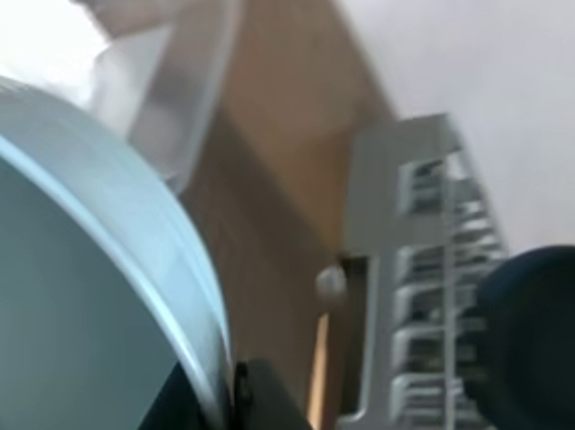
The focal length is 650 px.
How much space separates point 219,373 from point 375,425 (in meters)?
0.469

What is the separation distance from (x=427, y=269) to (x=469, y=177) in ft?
0.722

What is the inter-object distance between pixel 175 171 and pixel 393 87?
25.39 inches

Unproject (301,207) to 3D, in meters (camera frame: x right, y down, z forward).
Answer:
(0.010, -0.008, 0.562)

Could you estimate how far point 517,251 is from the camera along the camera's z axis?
3.766 ft

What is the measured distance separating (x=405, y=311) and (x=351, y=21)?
1.169ft

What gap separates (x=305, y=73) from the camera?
0.614 meters

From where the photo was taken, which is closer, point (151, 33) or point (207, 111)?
point (207, 111)

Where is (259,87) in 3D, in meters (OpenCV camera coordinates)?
(-0.024, -0.104, 0.522)

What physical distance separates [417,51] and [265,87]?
1.040ft

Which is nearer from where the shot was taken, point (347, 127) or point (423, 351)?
point (423, 351)

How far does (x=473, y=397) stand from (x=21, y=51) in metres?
0.569

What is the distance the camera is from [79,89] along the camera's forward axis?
281mm

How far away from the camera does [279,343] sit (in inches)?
19.32

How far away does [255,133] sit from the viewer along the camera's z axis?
50.8 cm

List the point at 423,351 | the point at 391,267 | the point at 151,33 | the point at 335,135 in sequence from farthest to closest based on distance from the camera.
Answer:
the point at 335,135 > the point at 391,267 > the point at 423,351 > the point at 151,33

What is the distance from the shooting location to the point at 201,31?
0.290 m

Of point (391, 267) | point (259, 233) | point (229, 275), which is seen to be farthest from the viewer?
point (391, 267)

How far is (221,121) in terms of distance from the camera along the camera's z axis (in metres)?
0.452

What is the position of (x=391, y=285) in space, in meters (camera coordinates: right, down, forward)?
(0.089, 0.060, 0.587)

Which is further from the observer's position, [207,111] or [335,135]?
[335,135]

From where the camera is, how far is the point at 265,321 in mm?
476

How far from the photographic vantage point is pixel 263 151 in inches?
20.24
